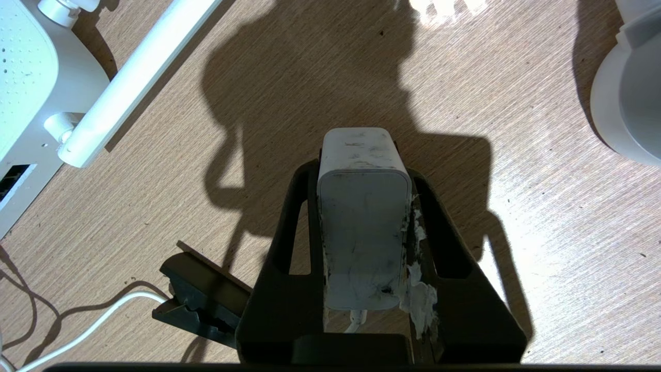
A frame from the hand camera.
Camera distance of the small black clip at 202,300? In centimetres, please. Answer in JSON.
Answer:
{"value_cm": 15.7}
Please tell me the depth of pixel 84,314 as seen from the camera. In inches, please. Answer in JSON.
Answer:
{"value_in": 7.8}
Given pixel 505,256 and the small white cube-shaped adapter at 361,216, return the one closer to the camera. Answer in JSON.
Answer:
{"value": "small white cube-shaped adapter at 361,216"}
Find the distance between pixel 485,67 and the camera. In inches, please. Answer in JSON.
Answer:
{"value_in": 5.4}
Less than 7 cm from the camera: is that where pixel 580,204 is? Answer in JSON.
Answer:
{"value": false}
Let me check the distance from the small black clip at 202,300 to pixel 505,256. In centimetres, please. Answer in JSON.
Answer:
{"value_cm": 14.0}
